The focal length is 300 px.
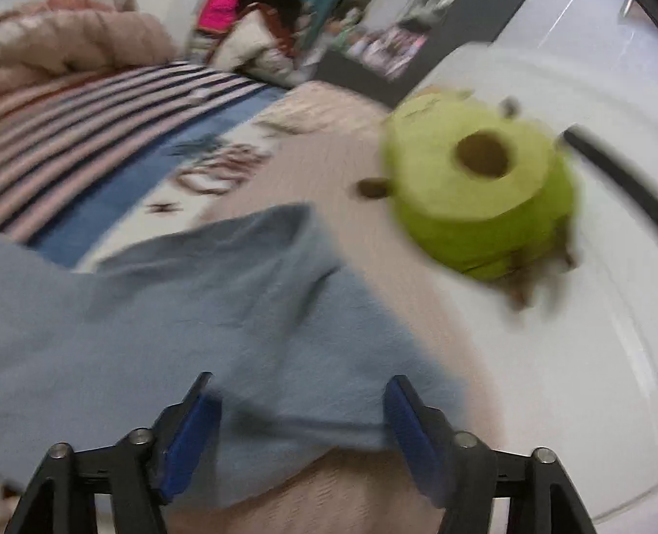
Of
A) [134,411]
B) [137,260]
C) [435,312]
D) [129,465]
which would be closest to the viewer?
[129,465]

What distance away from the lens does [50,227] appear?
0.750ft

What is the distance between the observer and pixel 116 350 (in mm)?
159

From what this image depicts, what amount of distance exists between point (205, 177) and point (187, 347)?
0.34m

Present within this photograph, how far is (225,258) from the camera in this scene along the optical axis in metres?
0.19

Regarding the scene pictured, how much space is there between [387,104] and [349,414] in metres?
1.37

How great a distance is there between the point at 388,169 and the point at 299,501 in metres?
0.45

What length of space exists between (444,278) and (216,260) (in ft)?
0.86

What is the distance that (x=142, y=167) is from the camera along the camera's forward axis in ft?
1.23

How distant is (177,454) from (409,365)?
106 millimetres

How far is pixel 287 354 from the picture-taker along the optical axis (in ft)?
0.48

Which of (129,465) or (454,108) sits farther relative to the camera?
(454,108)

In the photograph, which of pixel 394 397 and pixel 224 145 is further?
pixel 224 145

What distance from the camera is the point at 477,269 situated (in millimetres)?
342

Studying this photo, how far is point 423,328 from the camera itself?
0.25 metres

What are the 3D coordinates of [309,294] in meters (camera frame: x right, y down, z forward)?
(-0.011, 0.015, 0.166)

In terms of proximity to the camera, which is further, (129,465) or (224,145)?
(224,145)

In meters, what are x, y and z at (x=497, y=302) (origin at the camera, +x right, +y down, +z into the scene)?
(0.215, 0.039, 0.335)

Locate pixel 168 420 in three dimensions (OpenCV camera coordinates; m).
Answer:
(-0.049, 0.047, 0.074)

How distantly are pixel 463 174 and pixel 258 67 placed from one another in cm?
171.6

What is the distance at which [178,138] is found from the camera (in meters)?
0.47

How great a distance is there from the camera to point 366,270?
29.1 cm

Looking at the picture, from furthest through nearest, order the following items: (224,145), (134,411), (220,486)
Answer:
(224,145) → (134,411) → (220,486)
